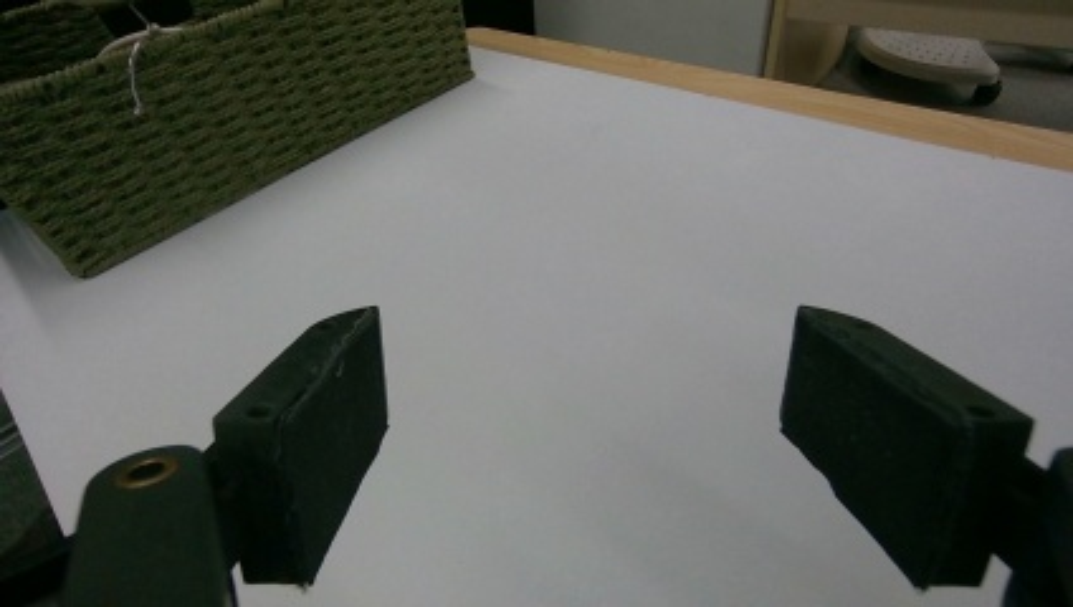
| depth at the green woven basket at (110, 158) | 35.4 cm |
